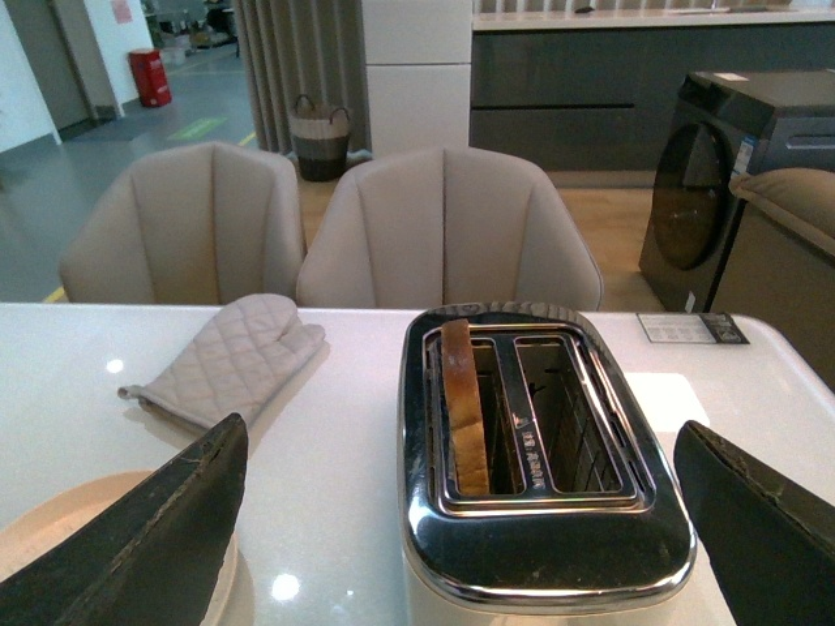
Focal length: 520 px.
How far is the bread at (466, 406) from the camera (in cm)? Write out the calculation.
Physical size ≈ 2.0 cm
Opposite edges: (447, 409), (481, 405)
Size in pixels = √((481 − 447)² + (409 − 405)²) = 34 px
Depth = focal length × physical size ÷ size in pixels = 520 × 2.0 ÷ 34 = 30.6 cm
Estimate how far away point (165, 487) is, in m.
0.08
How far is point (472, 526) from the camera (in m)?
0.26
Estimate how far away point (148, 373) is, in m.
0.67
